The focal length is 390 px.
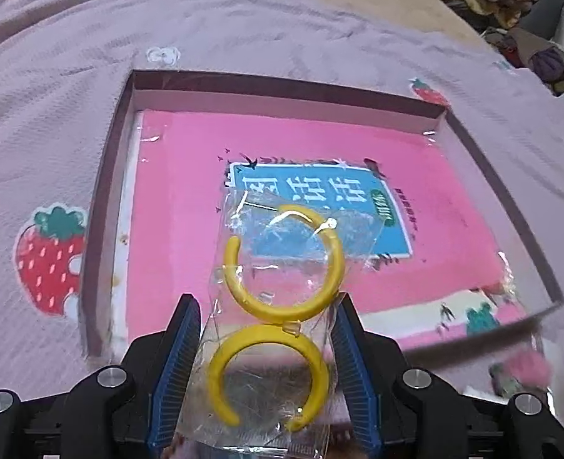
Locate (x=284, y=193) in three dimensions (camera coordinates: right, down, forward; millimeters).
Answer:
(2, -25, 267)

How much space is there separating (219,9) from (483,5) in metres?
1.548

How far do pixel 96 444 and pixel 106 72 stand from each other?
0.325 metres

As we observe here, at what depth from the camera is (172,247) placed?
0.223m

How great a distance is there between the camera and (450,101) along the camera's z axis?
0.430 metres

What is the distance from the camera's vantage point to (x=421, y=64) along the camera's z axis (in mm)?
474

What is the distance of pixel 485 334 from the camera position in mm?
199

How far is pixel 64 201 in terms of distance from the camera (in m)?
0.217

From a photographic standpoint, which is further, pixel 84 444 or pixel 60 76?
pixel 60 76

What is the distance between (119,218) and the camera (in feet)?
0.740

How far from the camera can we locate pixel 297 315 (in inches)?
4.07

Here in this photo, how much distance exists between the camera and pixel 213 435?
103mm

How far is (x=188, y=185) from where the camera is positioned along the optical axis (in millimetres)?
254

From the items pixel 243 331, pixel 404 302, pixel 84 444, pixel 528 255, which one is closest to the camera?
pixel 84 444

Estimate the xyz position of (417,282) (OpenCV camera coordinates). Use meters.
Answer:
(0.093, 0.037, 0.251)

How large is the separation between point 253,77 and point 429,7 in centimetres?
72.8

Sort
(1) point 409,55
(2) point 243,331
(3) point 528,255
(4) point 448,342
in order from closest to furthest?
(2) point 243,331 < (4) point 448,342 < (3) point 528,255 < (1) point 409,55

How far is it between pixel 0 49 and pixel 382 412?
44.1 cm

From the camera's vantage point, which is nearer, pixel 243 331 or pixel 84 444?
pixel 84 444

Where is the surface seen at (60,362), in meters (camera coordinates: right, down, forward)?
(-0.111, 0.069, 0.164)

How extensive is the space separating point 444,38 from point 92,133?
24.92 inches

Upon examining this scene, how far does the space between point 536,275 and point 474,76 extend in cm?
40.2

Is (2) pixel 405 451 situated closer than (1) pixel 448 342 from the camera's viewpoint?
Yes
